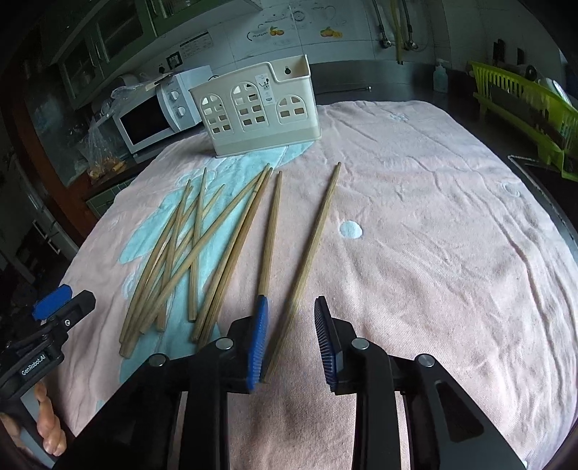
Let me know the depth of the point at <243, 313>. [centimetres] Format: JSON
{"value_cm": 15.3}
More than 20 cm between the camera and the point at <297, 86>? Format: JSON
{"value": true}
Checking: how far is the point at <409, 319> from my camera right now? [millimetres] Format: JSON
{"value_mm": 121}
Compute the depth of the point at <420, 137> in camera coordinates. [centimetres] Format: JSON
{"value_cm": 28.7}
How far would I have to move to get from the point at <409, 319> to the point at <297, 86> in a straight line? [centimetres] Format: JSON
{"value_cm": 32.0}
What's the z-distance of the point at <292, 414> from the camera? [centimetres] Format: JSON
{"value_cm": 9.6}
